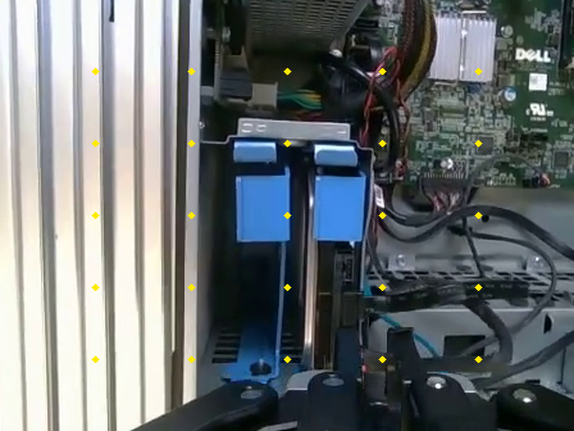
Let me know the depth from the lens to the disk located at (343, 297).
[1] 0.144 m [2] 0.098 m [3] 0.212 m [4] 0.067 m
[3]
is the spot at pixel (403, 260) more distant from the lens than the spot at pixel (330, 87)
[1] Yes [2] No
[1]
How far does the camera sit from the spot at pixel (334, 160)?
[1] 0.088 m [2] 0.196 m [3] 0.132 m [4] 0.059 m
[2]
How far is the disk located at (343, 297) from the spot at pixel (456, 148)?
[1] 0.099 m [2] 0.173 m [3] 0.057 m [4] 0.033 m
[2]
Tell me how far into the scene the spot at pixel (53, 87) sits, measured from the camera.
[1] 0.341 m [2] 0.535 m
[1]
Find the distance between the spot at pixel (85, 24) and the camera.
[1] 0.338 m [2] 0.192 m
[1]
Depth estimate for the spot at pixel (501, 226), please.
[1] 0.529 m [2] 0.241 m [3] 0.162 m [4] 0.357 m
[4]
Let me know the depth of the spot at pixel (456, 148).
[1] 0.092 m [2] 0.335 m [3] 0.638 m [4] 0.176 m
[2]
